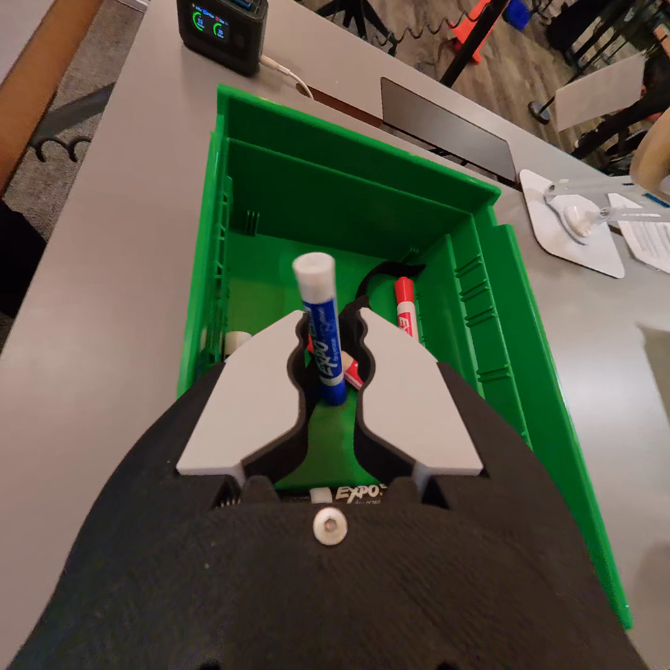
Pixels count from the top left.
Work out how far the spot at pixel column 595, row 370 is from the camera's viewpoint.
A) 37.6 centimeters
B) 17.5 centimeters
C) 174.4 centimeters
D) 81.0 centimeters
A

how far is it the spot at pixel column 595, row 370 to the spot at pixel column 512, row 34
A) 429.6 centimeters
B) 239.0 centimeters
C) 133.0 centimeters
A

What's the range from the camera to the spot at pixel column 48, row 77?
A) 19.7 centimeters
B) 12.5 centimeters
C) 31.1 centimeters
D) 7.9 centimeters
A

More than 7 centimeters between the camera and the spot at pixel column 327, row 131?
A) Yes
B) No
A

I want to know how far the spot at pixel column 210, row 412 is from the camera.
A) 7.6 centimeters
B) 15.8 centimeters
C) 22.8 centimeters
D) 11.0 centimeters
A

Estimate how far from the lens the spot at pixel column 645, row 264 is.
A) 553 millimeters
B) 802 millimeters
A

